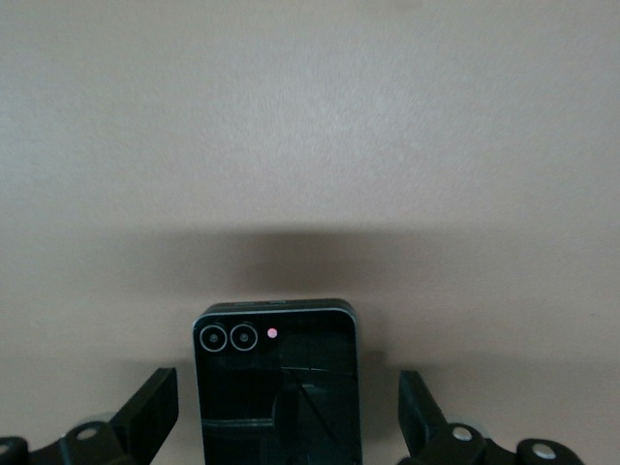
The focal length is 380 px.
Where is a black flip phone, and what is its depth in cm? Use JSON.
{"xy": [276, 360], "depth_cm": 14.1}
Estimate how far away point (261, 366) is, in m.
0.141
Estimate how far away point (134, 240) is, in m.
0.167
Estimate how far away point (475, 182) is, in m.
0.159
